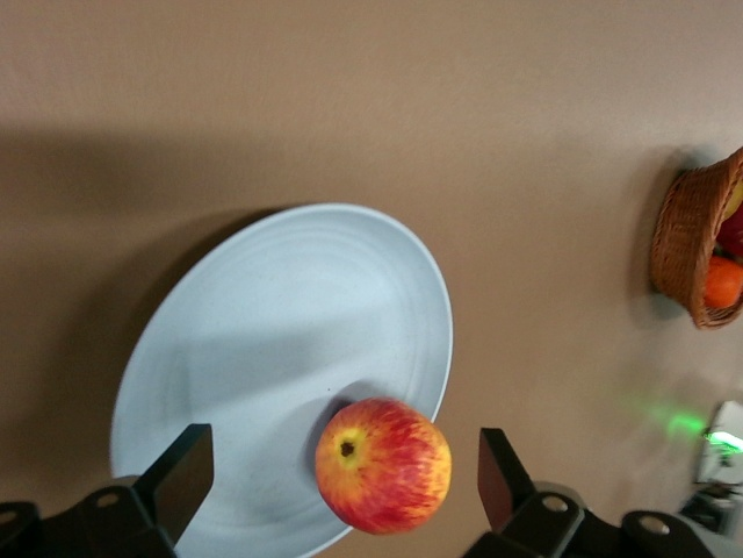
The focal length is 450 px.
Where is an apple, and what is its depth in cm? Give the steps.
Location: (383, 458)
Endpoints: (316, 466), (451, 466)
Apparent size = 451 - 316 = 135 px
Real size ~ 7.4 cm
Depth = focal length * real size / apparent size = 450 * 7.4 / 135 = 24.7 cm
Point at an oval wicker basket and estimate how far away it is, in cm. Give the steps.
Location: (694, 202)
Endpoints: (696, 169), (696, 327)
Apparent size = 327 - 169 = 158 px
Real size ~ 19.5 cm
Depth = focal length * real size / apparent size = 450 * 19.5 / 158 = 55.5 cm
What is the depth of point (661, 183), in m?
0.539
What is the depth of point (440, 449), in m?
0.244
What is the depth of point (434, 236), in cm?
30.4
